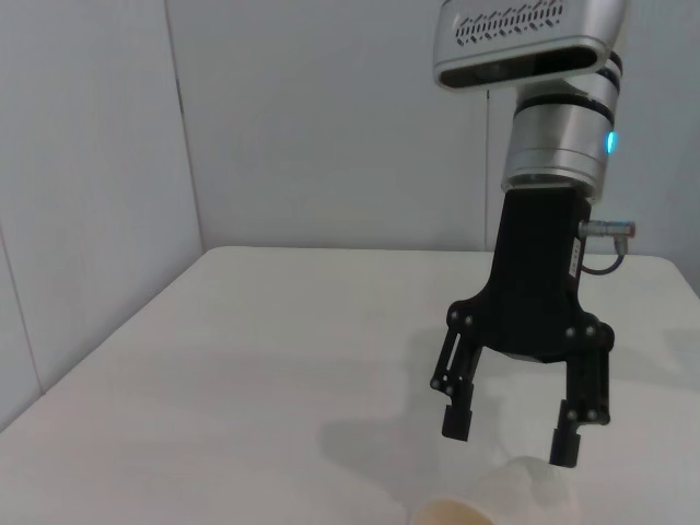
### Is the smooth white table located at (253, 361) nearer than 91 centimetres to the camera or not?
Yes

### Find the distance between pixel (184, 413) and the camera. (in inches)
21.4 inches

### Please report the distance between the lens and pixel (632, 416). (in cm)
52.7 centimetres

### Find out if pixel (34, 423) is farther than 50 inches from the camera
No

